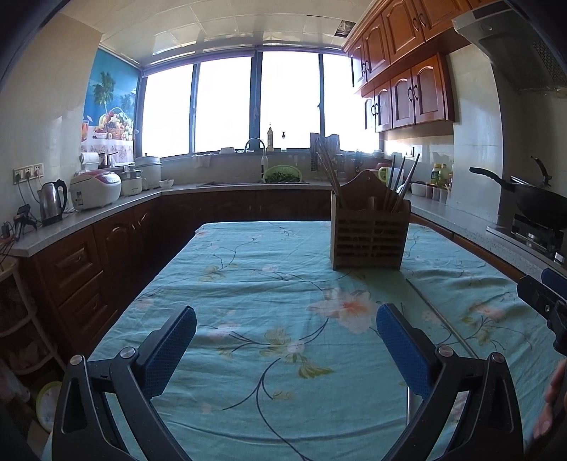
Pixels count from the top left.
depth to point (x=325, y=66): 6 feet
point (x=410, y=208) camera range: 1 foot
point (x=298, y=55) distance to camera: 5 feet
